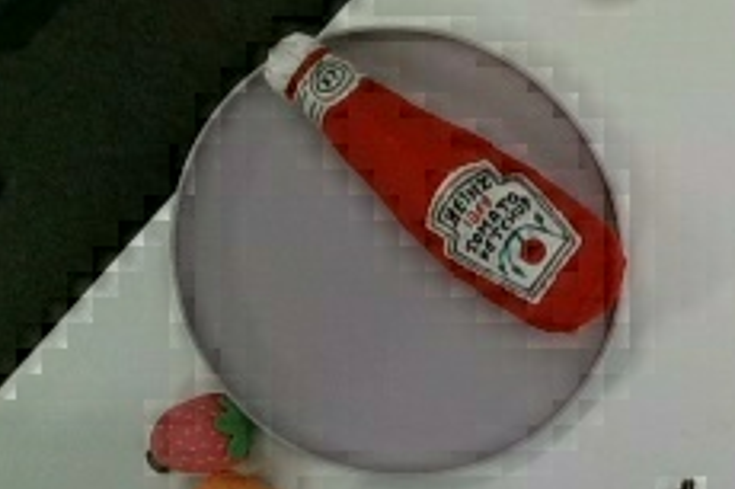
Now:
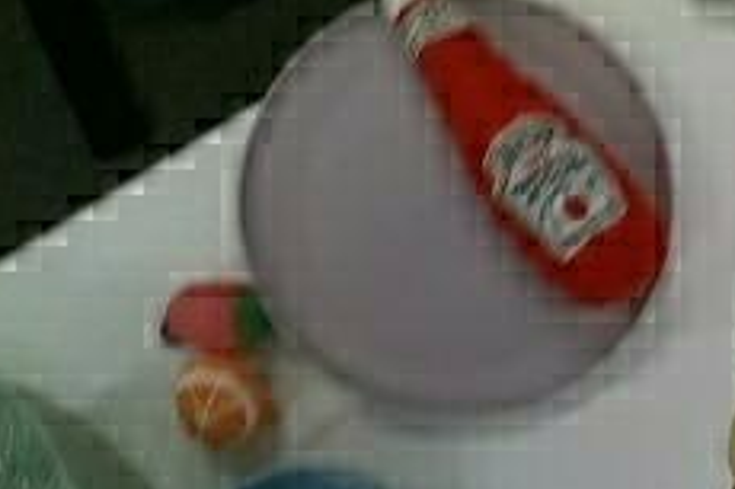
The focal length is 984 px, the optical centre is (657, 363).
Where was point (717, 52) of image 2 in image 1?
[624, 47]
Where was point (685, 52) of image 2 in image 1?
[596, 55]
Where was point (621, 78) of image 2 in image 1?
[545, 102]
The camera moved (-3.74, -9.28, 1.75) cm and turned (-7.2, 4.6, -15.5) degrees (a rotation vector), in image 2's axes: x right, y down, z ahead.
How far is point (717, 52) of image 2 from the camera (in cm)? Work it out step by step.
Match in image 1: (624, 47)
Lens distortion: small
Without the rotation = (624, 47) rotated by (7.2, -4.6, 15.5) degrees = (649, -104)
Shift in y = -104 − 52 = -156 px
Pixels from centre = -104 − 363 = -467 px
Depth = (focal length × move down − pixels from centre × move ahead) ÷ shift = (984 × (-9.28) − (-467) × 1.75) ÷ (-156) = (-9131.52 − (-817.25)) ÷ (-156) = -8314.27 ÷ (-156) = 53.3 cm
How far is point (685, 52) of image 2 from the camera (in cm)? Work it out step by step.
Match in image 1: (596, 55)
Lens distortion: small
Without the rotation = (596, 55) rotated by (7.2, -4.6, 15.5) degrees = (619, -104)
Shift in y = -104 − 52 = -156 px
Pixels from centre = -104 − 363 = -467 px
Depth = (focal length × move down − pixels from centre × move ahead) ÷ shift = (984 × (-9.28) − (-467) × 1.75) ÷ (-156) = (-9131.52 − (-817.25)) ÷ (-156) = -8314.27 ÷ (-156) = 53.3 cm
